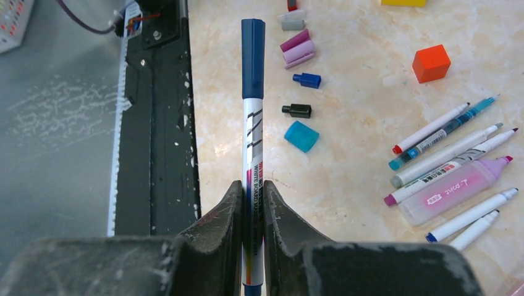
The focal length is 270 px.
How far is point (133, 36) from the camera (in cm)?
46.9
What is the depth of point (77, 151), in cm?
40.6
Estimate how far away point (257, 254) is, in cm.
12.4
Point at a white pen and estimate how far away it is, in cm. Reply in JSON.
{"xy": [482, 223], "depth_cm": 22.0}
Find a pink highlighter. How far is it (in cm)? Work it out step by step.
Pixel: (477, 175)
Edges: (450, 173), (465, 200)
Apparent size = sqrt((465 - 450)^2 + (200 - 173)^2) = 31 px
True size: about 2.5 cm
Distance = focal length * true size / apparent size = 270 * 2.5 / 31 = 21.8 cm
